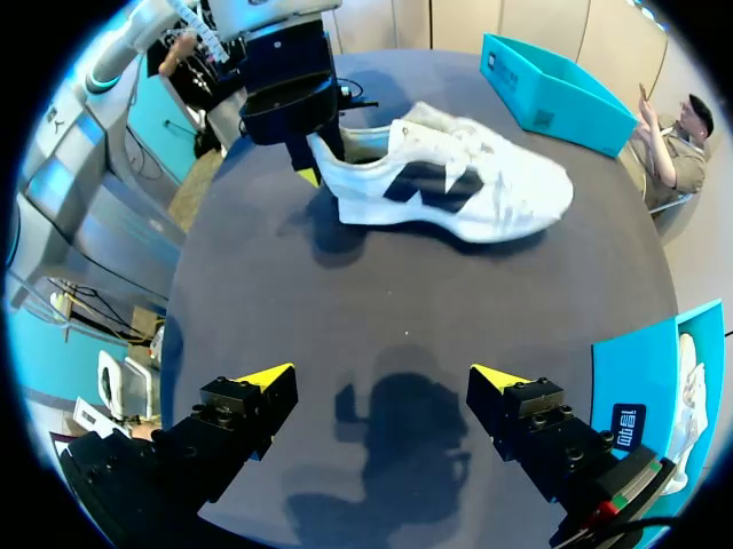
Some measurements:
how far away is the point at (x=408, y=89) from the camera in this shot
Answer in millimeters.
Around 426 mm.
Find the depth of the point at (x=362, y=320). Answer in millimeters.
Looks like 258 mm.
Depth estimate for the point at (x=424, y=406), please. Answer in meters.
About 0.221 m from the camera.
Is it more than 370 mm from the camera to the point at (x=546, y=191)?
No
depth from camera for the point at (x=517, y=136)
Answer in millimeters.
Somewhere near 345 mm.
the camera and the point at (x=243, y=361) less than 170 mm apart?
No
